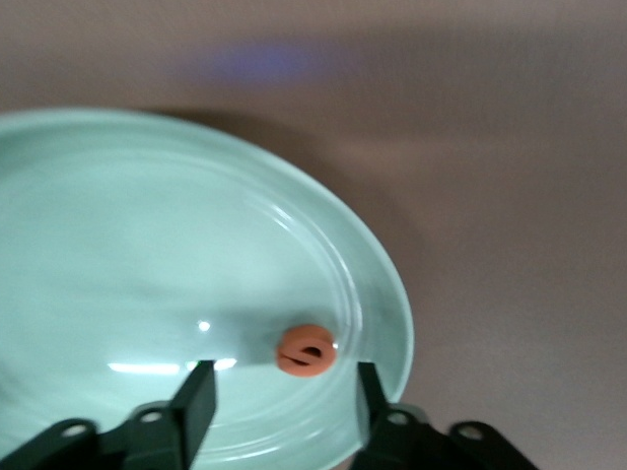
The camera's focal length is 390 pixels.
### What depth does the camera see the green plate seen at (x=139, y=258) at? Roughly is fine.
15 cm

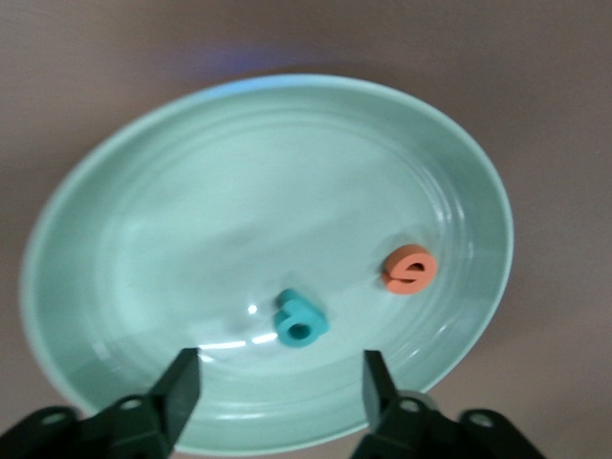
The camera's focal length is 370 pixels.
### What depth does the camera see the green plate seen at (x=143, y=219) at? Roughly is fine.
14 cm

